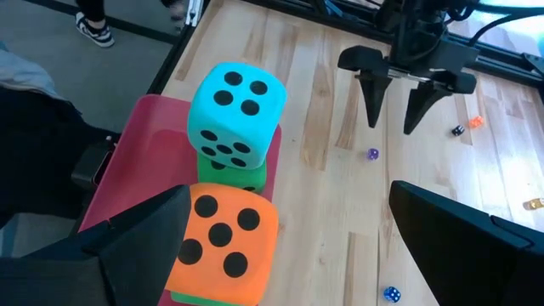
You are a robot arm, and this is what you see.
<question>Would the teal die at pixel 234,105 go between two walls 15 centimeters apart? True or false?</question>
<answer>true</answer>
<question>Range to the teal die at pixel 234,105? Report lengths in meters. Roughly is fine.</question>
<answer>0.25 meters</answer>
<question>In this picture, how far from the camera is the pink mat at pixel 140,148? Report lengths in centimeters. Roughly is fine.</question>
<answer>37 centimeters</answer>
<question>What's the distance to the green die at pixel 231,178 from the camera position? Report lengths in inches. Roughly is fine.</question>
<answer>12 inches</answer>
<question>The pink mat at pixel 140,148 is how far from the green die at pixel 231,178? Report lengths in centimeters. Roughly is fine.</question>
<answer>15 centimeters</answer>
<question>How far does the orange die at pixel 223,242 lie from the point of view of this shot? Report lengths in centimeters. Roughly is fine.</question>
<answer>19 centimeters</answer>
